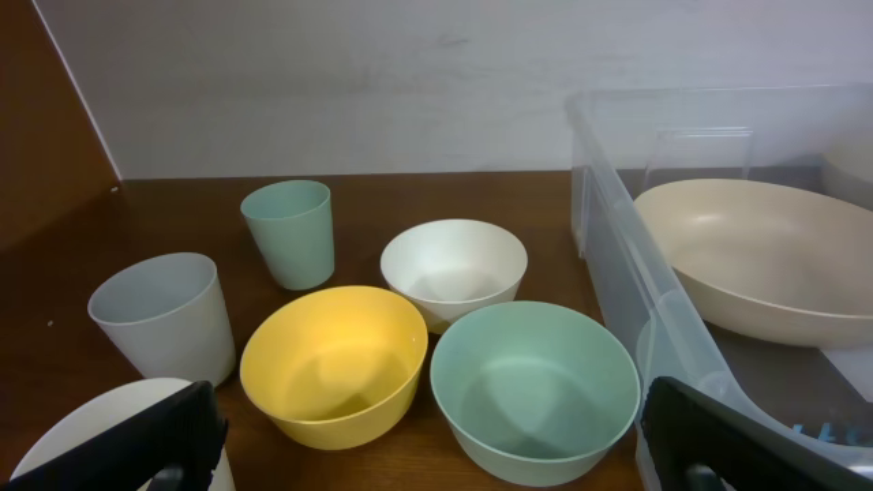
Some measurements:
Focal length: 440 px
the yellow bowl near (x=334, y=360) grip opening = 11 cm
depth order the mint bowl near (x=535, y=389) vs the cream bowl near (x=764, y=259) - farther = the cream bowl
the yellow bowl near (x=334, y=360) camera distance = 31 cm
